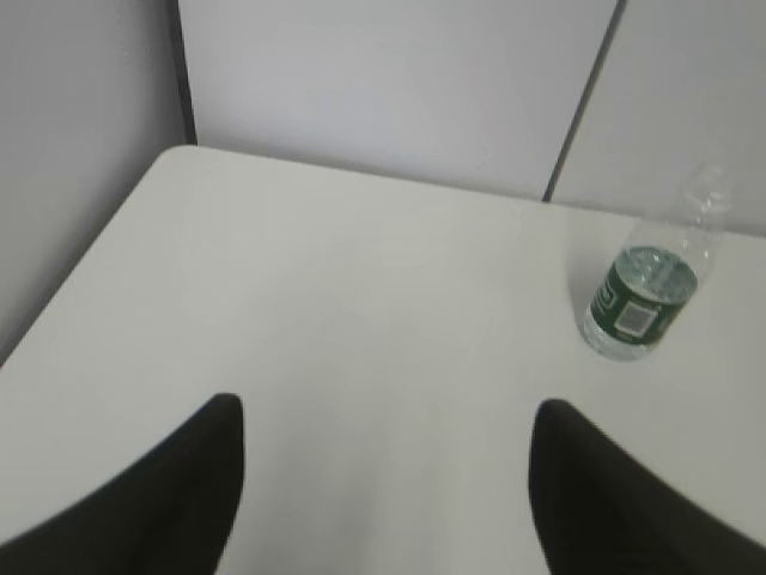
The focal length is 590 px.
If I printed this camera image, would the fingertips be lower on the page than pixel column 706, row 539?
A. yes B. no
B. no
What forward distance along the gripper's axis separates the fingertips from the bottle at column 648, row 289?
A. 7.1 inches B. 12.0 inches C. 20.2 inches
B. 12.0 inches
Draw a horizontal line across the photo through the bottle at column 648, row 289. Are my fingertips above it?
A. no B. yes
A. no
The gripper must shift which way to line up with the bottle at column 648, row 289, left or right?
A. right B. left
A. right
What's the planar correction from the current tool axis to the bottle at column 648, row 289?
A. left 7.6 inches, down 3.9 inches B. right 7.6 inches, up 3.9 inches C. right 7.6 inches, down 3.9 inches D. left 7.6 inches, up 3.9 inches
C. right 7.6 inches, down 3.9 inches
